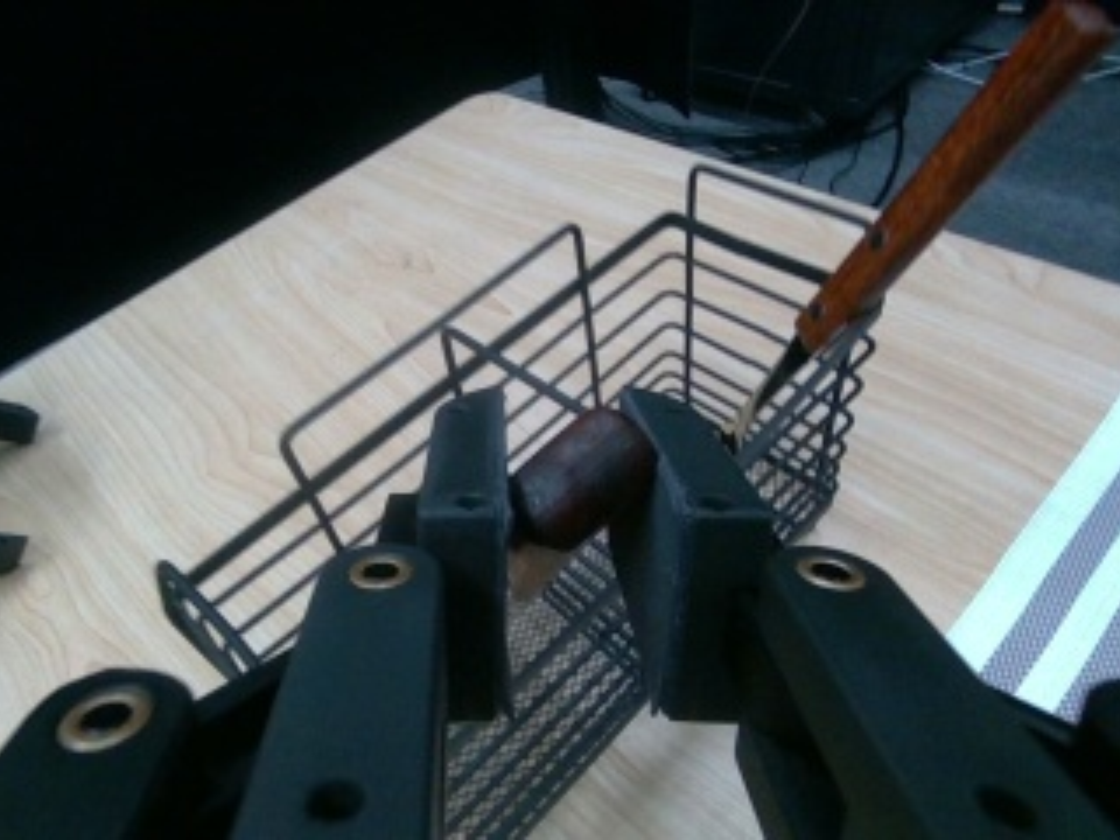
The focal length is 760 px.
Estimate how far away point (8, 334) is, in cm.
75.3
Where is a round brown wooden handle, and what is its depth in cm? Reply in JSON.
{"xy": [1065, 40], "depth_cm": 15.8}
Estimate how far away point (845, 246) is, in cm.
42.9
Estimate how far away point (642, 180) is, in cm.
50.8
